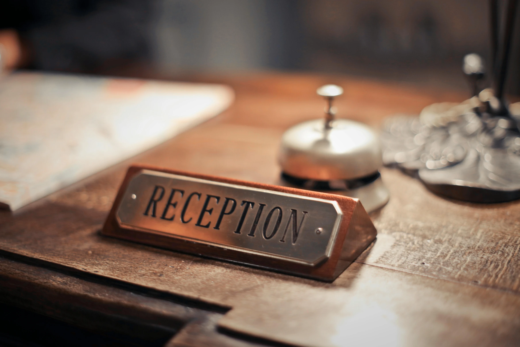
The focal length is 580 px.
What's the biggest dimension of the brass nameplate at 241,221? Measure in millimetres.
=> 172 millimetres end to end.
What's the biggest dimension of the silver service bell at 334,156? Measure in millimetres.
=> 87 millimetres end to end.
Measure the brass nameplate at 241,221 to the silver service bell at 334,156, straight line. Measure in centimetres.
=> 8.5 centimetres or so.
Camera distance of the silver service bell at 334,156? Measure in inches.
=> Roughly 16.4 inches from the viewpoint.
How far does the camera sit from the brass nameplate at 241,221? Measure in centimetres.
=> Roughly 38.4 centimetres from the viewpoint.
